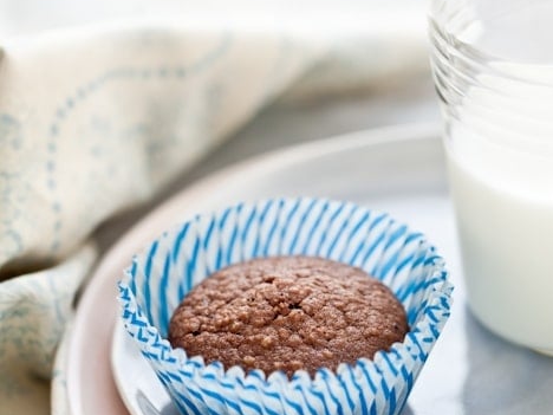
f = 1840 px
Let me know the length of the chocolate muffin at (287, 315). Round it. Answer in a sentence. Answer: I make the chocolate muffin at (287, 315) about 5cm.
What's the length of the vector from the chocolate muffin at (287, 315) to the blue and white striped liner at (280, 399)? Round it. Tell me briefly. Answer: approx 3cm
